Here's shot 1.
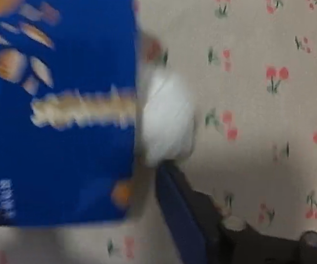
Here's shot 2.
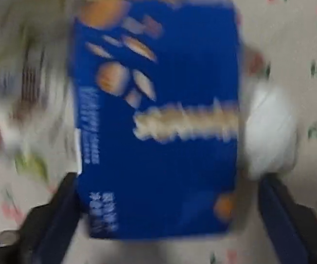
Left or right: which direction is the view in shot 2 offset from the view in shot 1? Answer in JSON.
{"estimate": "left"}
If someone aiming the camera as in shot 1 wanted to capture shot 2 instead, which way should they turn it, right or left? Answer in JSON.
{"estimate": "left"}
